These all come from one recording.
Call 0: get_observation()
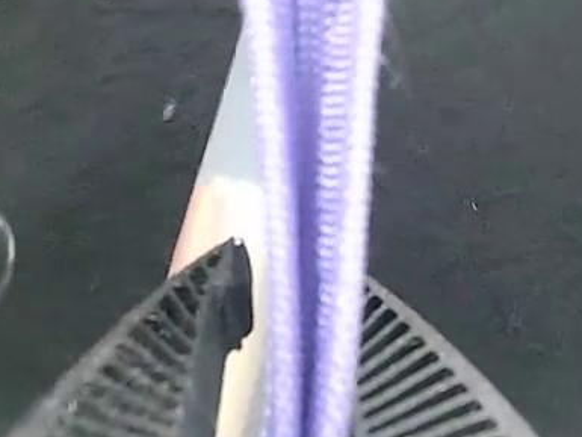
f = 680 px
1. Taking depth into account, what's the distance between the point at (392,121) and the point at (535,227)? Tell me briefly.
Approximately 80 millimetres.
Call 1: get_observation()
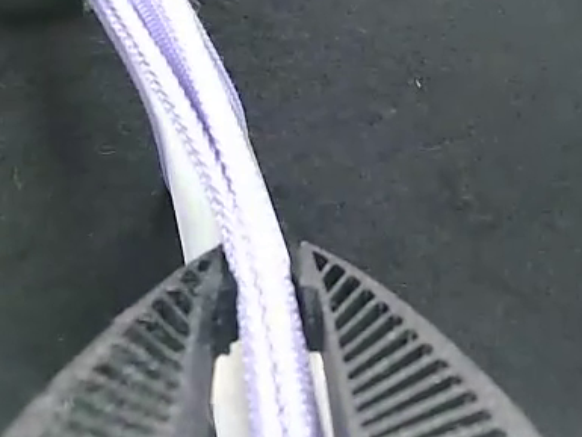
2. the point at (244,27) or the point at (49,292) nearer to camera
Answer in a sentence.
The point at (49,292) sits closer.
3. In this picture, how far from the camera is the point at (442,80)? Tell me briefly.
About 321 millimetres.
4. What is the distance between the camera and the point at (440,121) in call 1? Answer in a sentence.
It's roughly 309 millimetres from the lens.
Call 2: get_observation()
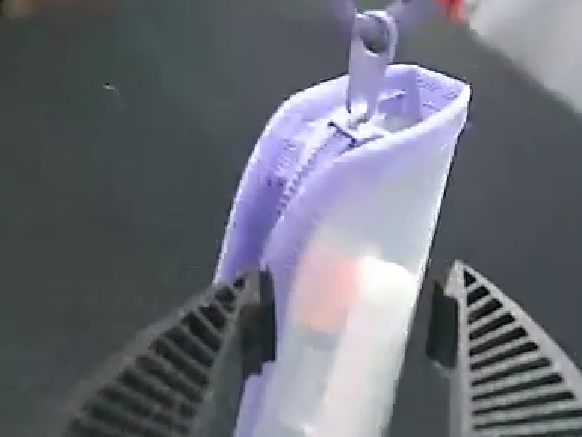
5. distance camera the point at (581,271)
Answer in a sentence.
I'd estimate 434 millimetres.
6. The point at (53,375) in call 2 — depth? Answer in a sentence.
The camera is 367 millimetres from the point at (53,375) in call 2.
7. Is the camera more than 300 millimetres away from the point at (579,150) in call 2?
Yes.
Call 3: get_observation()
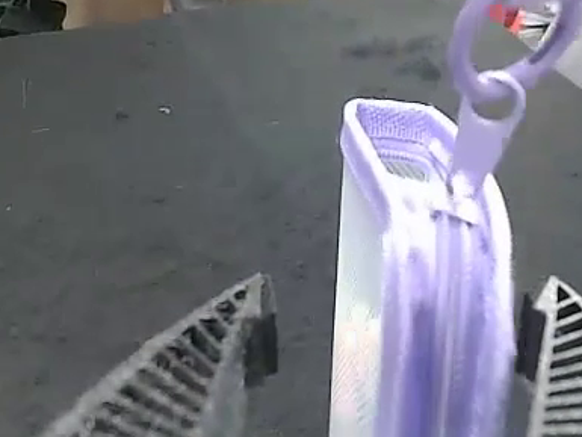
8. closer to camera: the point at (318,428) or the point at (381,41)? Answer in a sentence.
I'd say the point at (318,428).
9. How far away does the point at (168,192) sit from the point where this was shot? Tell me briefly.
Close to 452 millimetres.
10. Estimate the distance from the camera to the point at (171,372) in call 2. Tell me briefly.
106 millimetres, roughly.
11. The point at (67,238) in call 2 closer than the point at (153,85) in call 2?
Yes.
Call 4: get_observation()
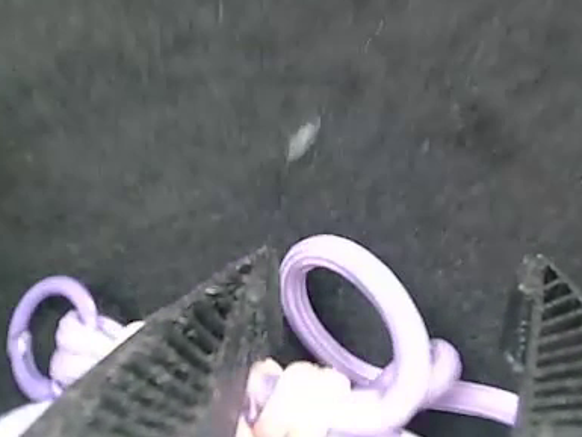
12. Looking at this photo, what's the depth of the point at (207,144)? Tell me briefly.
157 millimetres from the camera.
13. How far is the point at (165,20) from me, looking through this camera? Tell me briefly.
Depth: 157 millimetres.
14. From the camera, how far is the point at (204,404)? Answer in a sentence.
The depth is 101 millimetres.
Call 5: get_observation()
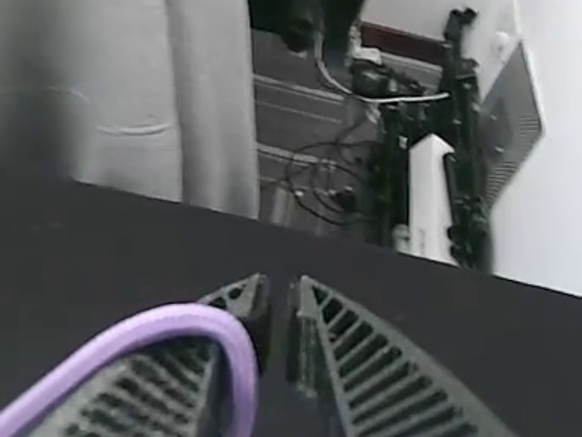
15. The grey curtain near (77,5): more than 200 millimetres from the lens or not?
Yes.
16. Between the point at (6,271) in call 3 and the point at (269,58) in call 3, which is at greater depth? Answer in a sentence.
I think the point at (269,58) in call 3.
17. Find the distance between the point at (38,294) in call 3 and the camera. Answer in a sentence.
It's roughly 390 millimetres from the lens.
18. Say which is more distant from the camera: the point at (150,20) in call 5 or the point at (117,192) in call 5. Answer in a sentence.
The point at (150,20) in call 5 is the farther one.
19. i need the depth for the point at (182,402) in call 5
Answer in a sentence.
I'd say 100 millimetres.
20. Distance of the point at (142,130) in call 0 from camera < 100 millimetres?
No.
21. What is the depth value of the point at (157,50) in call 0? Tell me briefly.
Looks like 312 millimetres.
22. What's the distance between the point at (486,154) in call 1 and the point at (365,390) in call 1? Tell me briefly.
About 223 millimetres, straight-line.
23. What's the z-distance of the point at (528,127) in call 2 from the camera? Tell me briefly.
Close to 542 millimetres.
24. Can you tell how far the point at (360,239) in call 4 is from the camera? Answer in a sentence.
I'd estimate 158 millimetres.
